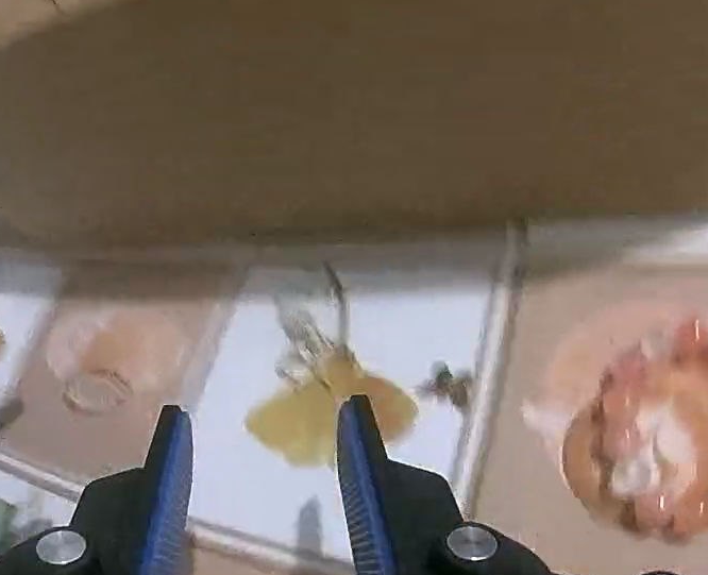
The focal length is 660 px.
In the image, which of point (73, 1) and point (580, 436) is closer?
point (580, 436)

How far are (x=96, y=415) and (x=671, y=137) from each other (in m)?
0.199

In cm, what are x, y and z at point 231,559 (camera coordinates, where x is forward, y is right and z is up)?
(16.6, -3.2, -7.5)

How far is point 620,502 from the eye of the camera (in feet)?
0.450

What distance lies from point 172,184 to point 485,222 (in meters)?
0.098

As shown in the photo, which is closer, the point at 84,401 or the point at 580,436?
the point at 580,436

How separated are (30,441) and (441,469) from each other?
0.510ft

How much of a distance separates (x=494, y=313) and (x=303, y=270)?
6.8 cm

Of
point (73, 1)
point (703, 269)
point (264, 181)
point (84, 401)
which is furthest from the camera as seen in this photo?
point (73, 1)

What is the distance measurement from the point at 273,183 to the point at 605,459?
0.391 feet

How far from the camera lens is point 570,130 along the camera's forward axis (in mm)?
146

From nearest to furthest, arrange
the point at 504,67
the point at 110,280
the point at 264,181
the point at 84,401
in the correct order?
1. the point at 504,67
2. the point at 264,181
3. the point at 84,401
4. the point at 110,280

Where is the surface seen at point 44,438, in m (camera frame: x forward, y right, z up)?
(0.218, -0.113, -0.057)

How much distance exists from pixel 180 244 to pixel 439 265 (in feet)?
0.331

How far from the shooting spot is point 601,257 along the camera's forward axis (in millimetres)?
174

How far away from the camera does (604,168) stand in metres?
0.154

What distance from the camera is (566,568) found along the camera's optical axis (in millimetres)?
134

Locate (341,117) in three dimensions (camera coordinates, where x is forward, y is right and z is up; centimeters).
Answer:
(15.9, -0.3, 4.2)

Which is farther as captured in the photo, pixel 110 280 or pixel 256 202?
pixel 110 280

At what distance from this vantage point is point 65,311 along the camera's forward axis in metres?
0.253

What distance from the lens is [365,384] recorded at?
0.598 feet

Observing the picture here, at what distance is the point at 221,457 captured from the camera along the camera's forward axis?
0.612ft

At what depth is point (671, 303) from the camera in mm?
158
